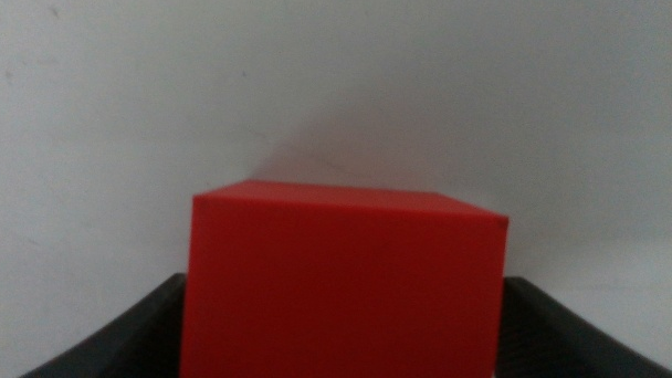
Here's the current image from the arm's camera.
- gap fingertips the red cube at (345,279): 2.8 cm
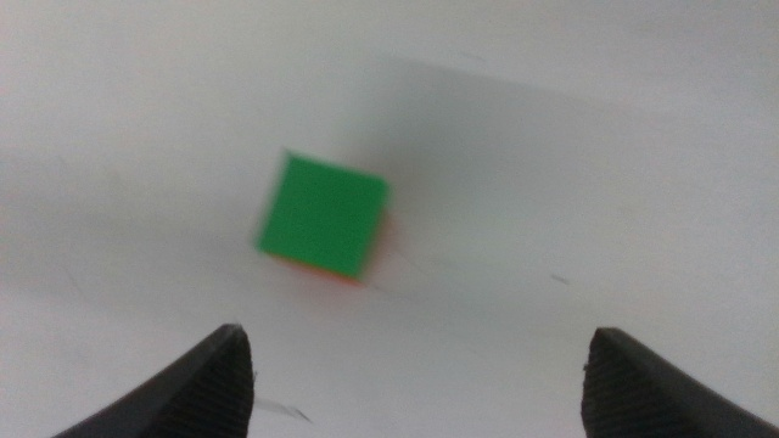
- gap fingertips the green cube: 14.7 cm
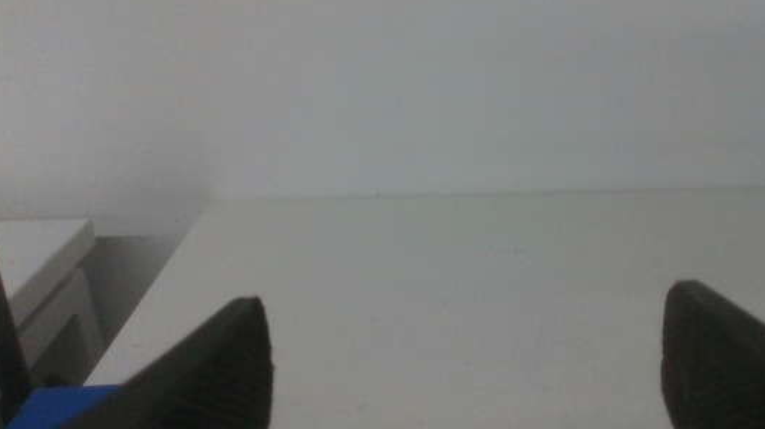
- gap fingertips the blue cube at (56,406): 28.4 cm
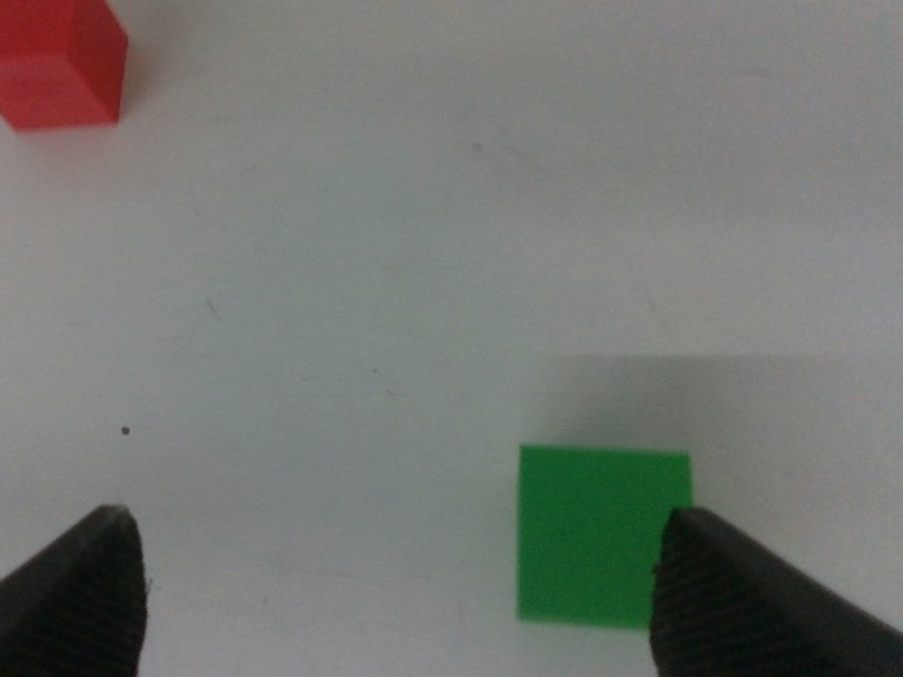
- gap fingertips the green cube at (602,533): 15.4 cm
